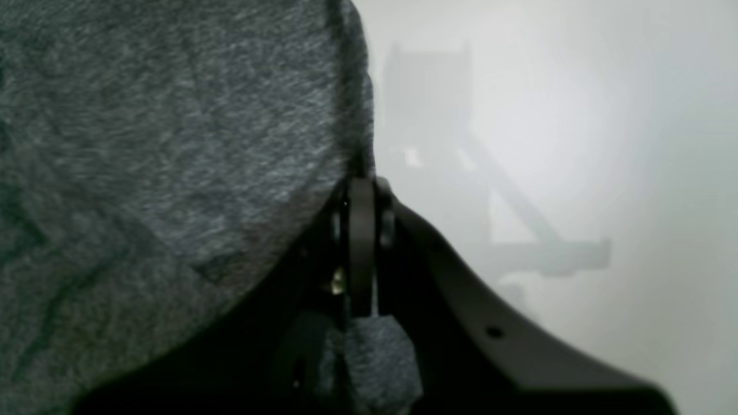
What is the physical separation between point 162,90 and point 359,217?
0.294ft

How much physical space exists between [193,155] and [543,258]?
0.149m

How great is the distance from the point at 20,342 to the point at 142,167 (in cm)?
7.7

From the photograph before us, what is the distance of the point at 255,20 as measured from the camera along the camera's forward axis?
120 millimetres

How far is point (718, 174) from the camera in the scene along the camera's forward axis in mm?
145

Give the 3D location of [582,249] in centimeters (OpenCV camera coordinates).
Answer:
(9.6, 1.9, 14.4)

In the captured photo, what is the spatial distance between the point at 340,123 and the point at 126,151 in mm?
79

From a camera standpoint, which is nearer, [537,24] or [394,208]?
[394,208]

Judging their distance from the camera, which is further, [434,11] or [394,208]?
[434,11]

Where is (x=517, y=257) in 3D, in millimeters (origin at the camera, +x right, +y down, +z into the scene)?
(65, 22, 142)

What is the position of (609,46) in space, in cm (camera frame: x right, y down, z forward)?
(10.4, -6.9, 13.8)

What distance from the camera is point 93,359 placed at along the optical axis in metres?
0.115

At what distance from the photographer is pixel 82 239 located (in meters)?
0.115

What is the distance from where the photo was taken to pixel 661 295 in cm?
14.9

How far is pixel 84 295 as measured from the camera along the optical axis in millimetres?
115

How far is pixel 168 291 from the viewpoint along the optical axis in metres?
0.115

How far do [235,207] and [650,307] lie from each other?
0.620 feet

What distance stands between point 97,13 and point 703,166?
10.20 inches

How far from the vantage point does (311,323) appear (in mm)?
74

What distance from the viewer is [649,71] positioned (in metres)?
0.140
